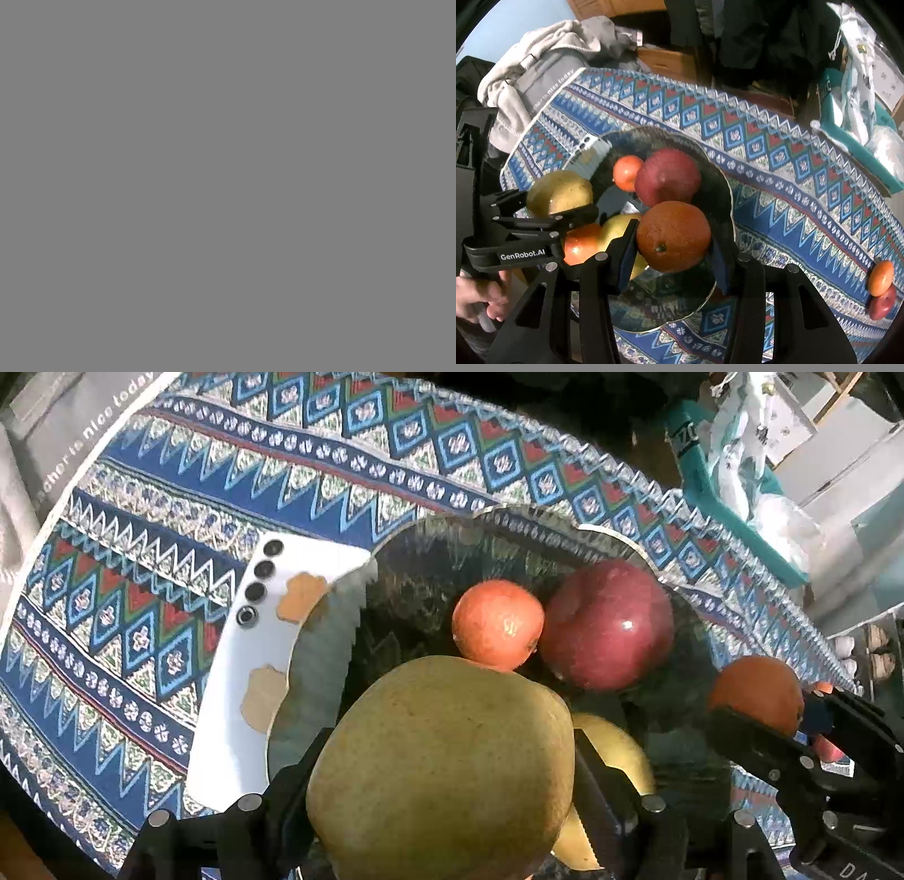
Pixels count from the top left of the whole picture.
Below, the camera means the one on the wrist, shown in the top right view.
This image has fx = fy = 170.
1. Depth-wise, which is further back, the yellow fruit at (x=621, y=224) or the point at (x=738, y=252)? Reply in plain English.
Out of the yellow fruit at (x=621, y=224) and the point at (x=738, y=252), the one further from the camera is the yellow fruit at (x=621, y=224).
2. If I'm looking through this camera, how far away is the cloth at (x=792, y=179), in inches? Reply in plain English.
The camera sees the cloth at (x=792, y=179) at a depth of 6.8 in.
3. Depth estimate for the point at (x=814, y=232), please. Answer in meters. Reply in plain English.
Seen from the camera, the point at (x=814, y=232) lies at a depth of 0.150 m.
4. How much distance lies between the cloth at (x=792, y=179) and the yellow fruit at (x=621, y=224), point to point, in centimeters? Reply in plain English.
Taking depth into account, the cloth at (x=792, y=179) and the yellow fruit at (x=621, y=224) are 19.8 cm apart.
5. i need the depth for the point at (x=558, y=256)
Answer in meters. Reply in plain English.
The depth of the point at (x=558, y=256) is 0.089 m.
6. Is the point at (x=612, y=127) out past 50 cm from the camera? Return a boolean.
false
